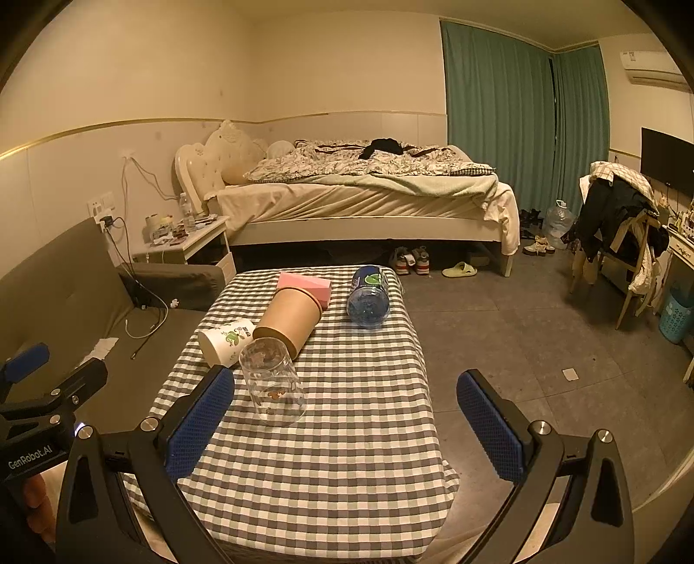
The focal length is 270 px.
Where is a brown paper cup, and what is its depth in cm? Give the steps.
Position in the image: (292, 314)
Edges: (267, 307), (310, 332)
Span in the image = sqrt((310 - 267)^2 + (332 - 307)^2) = 50 px
Real span ≈ 7.4 cm
Distance = focal length * real span / span in the image = 270 * 7.4 / 50 = 40.0 cm
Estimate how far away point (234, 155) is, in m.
1.859
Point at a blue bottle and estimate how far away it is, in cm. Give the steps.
Position in the image: (367, 302)
Edges: (348, 296), (387, 296)
Span in the image = 387 - 348 = 39 px
Real span ≈ 6.4 cm
Distance = focal length * real span / span in the image = 270 * 6.4 / 39 = 44.3 cm
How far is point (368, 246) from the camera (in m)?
1.840
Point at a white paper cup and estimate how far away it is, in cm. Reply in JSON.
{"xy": [222, 343], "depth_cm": 34.3}
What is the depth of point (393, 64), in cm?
205.4
